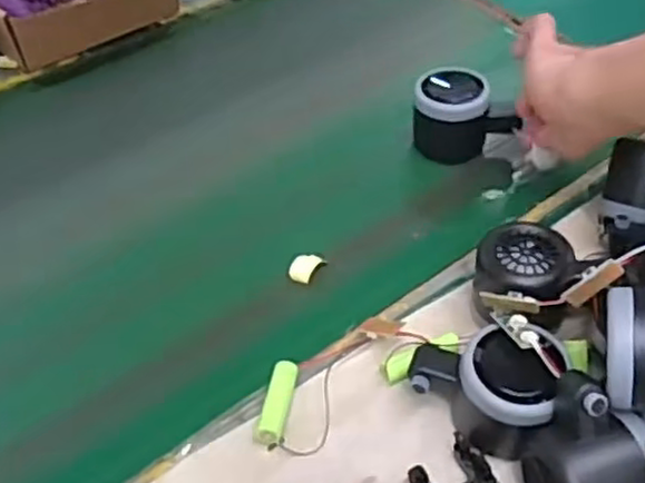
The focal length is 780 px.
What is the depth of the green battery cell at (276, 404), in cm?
44.3
